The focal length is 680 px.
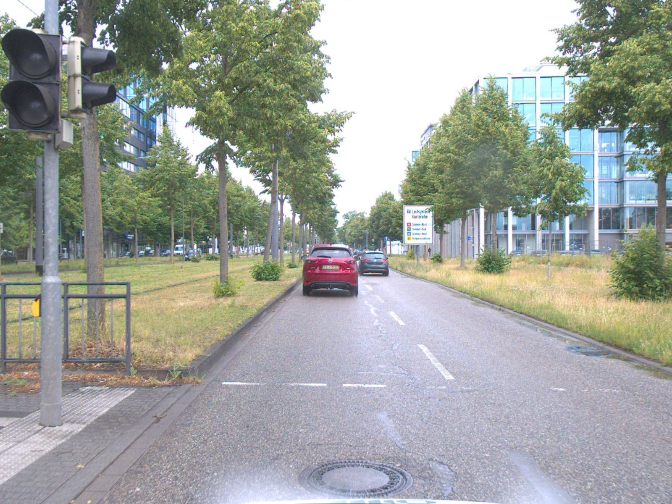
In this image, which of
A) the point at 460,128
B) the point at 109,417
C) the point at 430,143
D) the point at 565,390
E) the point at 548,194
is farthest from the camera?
the point at 430,143

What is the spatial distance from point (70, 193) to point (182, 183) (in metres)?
9.40

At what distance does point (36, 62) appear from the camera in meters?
5.40

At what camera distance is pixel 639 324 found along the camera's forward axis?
11909 mm

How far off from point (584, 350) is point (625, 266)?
908cm

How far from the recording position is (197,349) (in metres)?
8.84

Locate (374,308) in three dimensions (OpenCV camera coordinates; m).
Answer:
(0.98, 1.40, 17.55)

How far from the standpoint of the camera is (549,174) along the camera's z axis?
27.2 metres

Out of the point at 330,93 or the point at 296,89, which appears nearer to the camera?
the point at 296,89

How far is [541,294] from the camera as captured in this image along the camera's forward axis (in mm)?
19065

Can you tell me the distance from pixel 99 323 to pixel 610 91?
14.0 metres

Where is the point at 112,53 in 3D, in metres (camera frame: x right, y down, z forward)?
(-1.87, -1.58, 5.69)

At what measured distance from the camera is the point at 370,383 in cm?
781

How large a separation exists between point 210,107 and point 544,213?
17396 mm

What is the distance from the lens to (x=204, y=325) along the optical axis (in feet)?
36.7

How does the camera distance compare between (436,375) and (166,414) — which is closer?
(166,414)

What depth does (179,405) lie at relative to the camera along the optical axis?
259 inches

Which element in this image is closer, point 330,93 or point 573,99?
point 573,99

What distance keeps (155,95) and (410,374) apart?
9946mm

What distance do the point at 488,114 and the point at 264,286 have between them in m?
20.3

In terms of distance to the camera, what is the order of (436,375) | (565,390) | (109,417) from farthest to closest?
(436,375) > (565,390) > (109,417)

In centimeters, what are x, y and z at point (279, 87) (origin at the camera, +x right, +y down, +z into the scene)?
(-137, -379, 1643)

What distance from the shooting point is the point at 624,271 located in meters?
19.2
